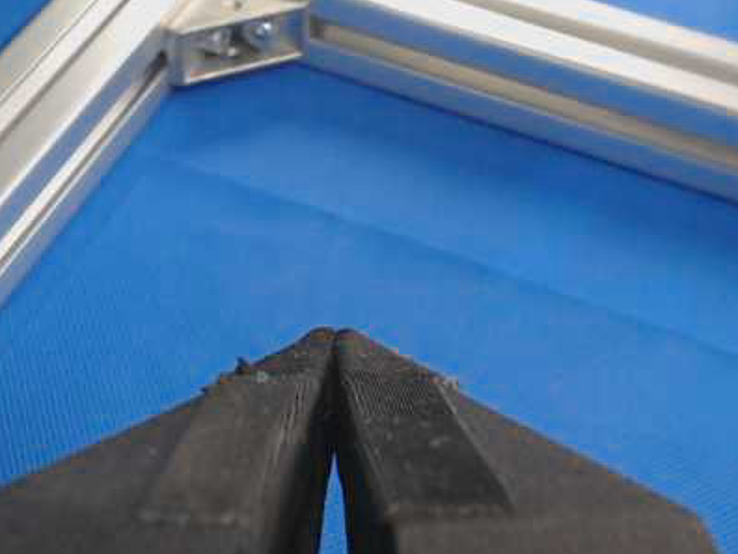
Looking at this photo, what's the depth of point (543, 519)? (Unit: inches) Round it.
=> 3
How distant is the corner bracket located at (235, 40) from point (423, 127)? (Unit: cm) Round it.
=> 6
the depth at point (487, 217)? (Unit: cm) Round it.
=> 31
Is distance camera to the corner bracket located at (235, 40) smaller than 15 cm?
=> no
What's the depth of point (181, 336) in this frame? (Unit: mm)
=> 272
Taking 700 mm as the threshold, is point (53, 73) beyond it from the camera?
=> no
